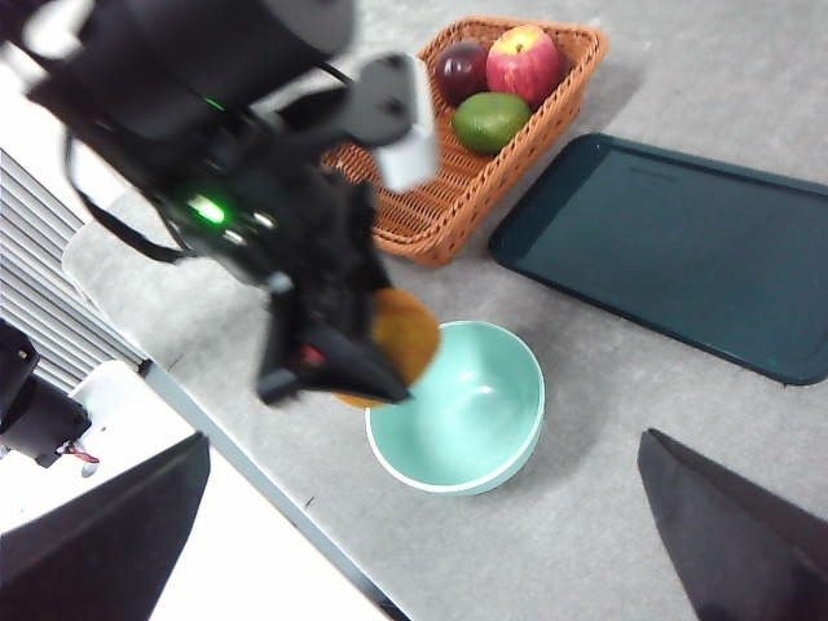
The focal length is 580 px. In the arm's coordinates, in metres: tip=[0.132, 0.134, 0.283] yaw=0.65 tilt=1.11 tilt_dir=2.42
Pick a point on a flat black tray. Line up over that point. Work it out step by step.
Flat black tray: pixel (673, 251)
Spot straight below the gripper: below the image
Gap right in the image ≈ 0.103 m
Gap up in the image ≈ 0.262 m
Image right, in the arm's axes = (cos(yaw), sin(yaw)) = (cos(0.65), sin(0.65)) = (0.796, 0.605)
Image up, in the arm's axes = (-sin(yaw), cos(yaw)) = (-0.605, 0.796)
Move = gap right · image right + gap up · image up = 0.103 · (0.796, 0.605) + 0.262 · (-0.605, 0.796) = (-0.077, 0.271) m
New position = tip + move = (0.132, 0.134) + (-0.077, 0.271) = (0.055, 0.405) m
Length of the move = √((-0.077)² + 0.271²) = 0.282 m
Lined up before the move (within 0.02 m)? 0.282 ≥ 0.02, so no
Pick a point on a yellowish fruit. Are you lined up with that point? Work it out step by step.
Yellowish fruit: pixel (403, 334)
Spot straight below the gripper: below the image
Gap right in the image ≈ -0.056 m
Gap up in the image ≈ 0.126 m
Image right, in the arm's axes = (cos(yaw), sin(yaw)) = (cos(0.65), sin(0.65)) = (0.796, 0.605)
Image up, in the arm's axes = (-sin(yaw), cos(yaw)) = (-0.605, 0.796)
Move = gap right · image right + gap up · image up = -0.056 · (0.796, 0.605) + 0.126 · (-0.605, 0.796) = (-0.121, 0.066) m
New position = tip + move = (0.132, 0.134) + (-0.121, 0.066) = (0.011, 0.200) m
Length of the move = √((-0.121)² + 0.066²) = 0.138 m
Lined up (within 0.02 m)? 0.138 ≥ 0.02, so no
